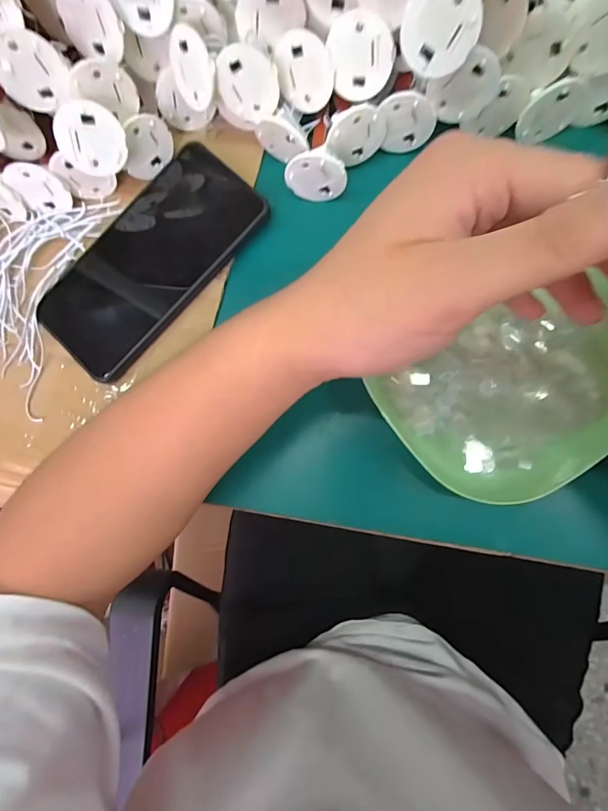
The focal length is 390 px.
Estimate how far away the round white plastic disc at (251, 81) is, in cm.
23.3
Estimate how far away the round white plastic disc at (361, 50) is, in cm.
21.9
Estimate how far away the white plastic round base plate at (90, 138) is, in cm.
23.6
